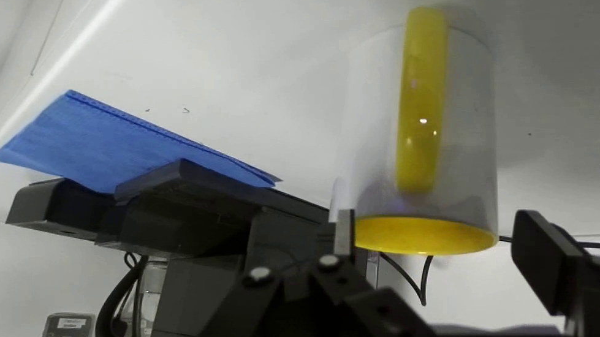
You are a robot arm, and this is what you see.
gripper aperture needed for the yellow handle at (425, 54)? (Unit: cm) Just the number.
1.6

What is the longest measurement of the yellow handle at (425, 54)? (Unit: cm) Just the number.
7.4

Give me the depth of the blue cloth at (87, 143). (Unit: cm) Just the number.
37.6

the depth at the yellow handle at (425, 54)? (Unit: cm) Just the number.
15.6

